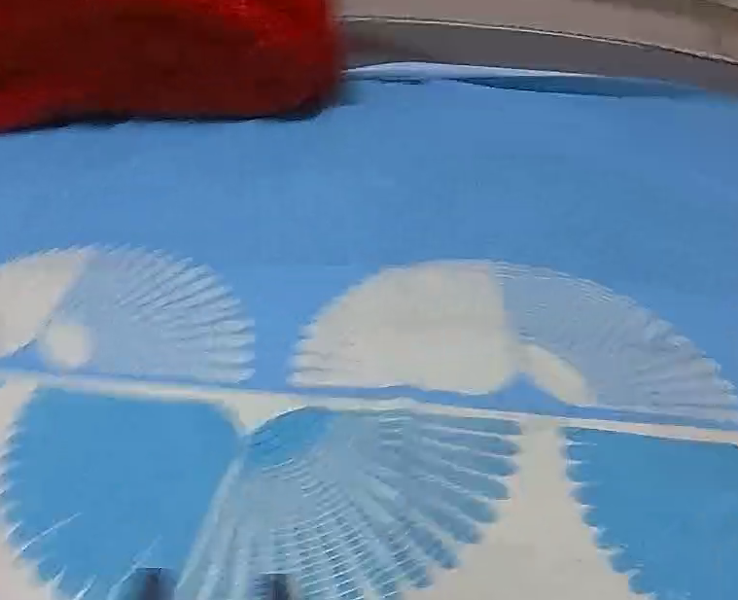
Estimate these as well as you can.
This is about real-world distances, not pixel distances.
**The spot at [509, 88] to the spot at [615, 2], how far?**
42.5 cm

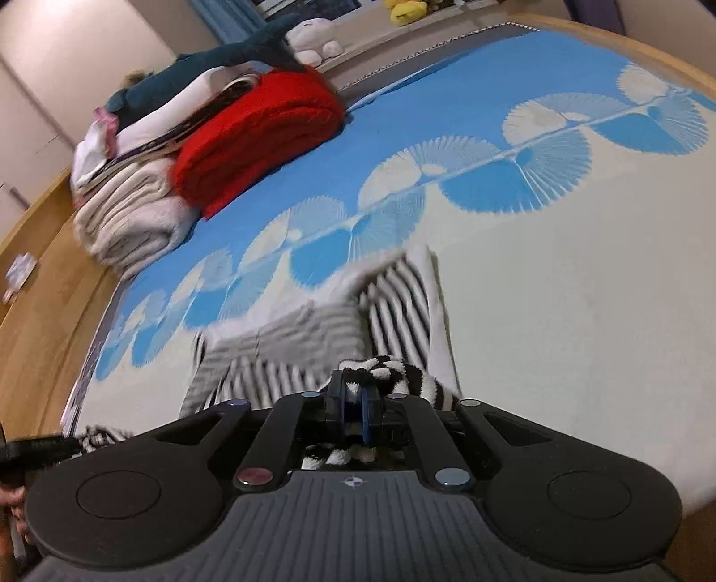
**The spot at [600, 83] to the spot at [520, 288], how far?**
55.3 cm

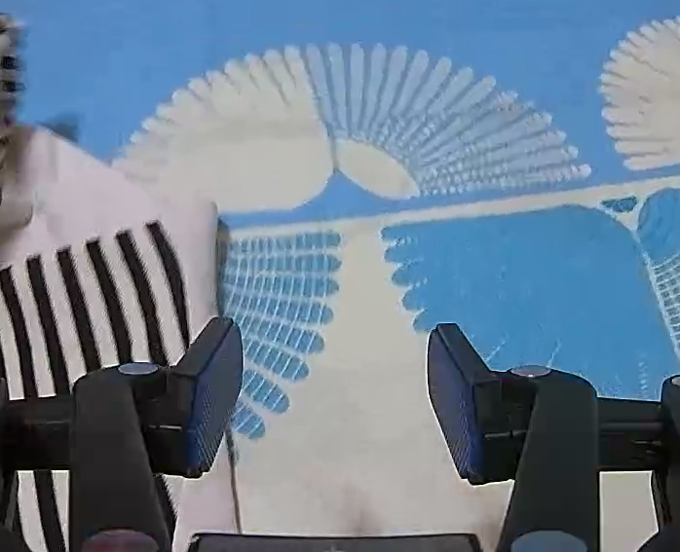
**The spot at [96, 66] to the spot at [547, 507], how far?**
46.7 cm

